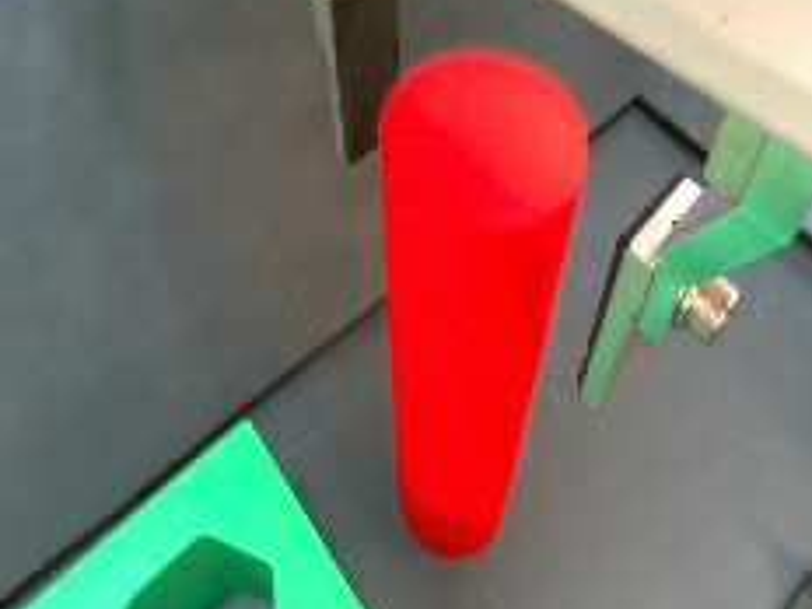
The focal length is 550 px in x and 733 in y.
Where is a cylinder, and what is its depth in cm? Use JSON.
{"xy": [484, 155], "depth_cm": 12.5}
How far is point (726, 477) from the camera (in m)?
0.259
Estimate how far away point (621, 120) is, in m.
0.374
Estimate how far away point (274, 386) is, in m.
0.269
